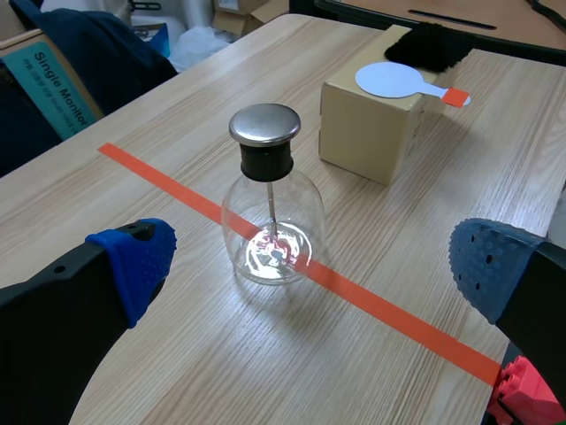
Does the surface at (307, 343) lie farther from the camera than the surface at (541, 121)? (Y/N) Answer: N
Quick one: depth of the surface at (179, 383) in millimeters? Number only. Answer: 277
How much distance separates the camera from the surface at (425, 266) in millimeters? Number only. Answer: 333
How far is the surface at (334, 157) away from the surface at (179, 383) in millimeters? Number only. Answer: 292
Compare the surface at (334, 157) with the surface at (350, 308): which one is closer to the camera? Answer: surface at (350, 308)
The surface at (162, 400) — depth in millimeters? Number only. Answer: 270
